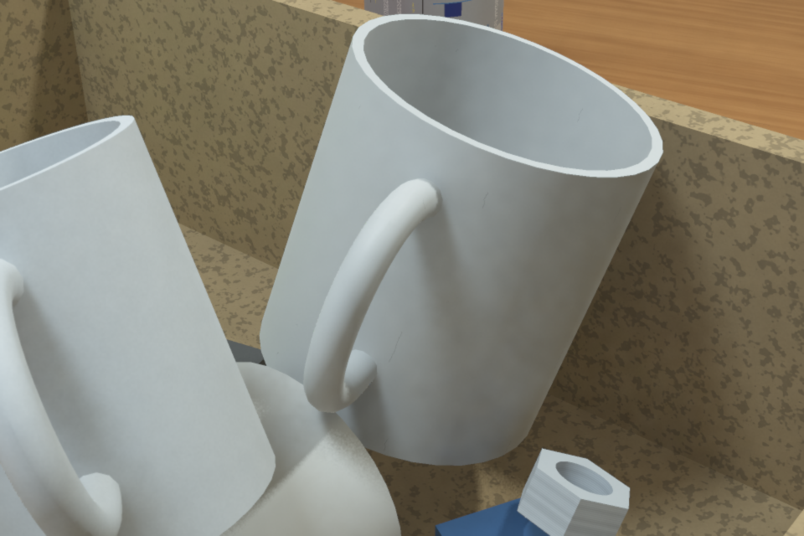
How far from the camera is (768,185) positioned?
1.153 feet

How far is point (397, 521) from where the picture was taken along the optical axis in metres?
0.327

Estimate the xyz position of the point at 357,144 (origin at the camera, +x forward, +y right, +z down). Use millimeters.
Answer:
(317, -11, -31)

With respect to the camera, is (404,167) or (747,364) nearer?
(404,167)

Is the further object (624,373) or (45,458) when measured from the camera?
(624,373)

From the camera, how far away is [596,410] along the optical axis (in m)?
0.434

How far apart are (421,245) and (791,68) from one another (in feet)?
1.420

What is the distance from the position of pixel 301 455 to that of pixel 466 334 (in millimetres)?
52

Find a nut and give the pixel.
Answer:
[571,502]

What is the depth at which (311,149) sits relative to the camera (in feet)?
1.539

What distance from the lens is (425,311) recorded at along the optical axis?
321 millimetres

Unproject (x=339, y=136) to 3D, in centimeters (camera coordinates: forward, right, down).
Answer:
(32.5, -1.6, -3.4)

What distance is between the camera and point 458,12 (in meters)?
0.583

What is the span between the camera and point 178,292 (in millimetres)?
258

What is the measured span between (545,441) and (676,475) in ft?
0.145

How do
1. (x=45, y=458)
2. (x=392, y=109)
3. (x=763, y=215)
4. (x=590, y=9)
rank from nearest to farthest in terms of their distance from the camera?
(x=45, y=458)
(x=392, y=109)
(x=763, y=215)
(x=590, y=9)

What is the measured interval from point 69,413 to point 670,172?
20.0 centimetres

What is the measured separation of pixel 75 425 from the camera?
0.243 meters
